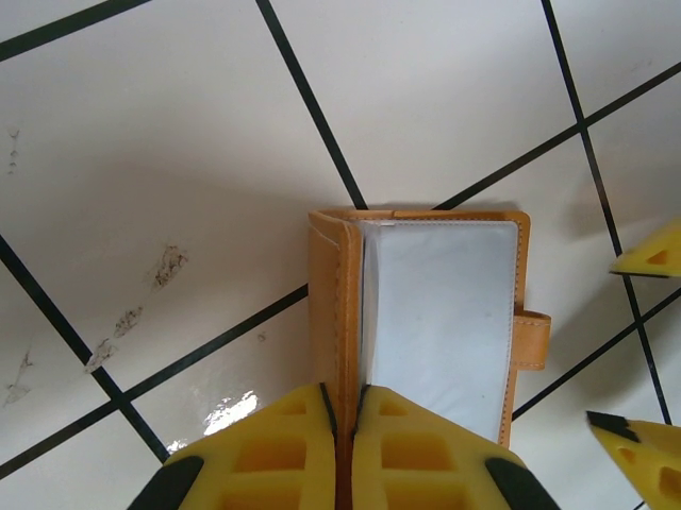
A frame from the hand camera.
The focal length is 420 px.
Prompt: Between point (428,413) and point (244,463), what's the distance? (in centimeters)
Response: 3.3

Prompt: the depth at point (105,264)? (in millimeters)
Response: 125

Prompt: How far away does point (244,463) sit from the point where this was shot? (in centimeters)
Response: 6.6

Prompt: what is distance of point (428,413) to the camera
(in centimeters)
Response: 7.6

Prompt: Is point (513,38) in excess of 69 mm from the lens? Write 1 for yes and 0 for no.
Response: 1

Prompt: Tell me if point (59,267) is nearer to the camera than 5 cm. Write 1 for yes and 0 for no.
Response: 0

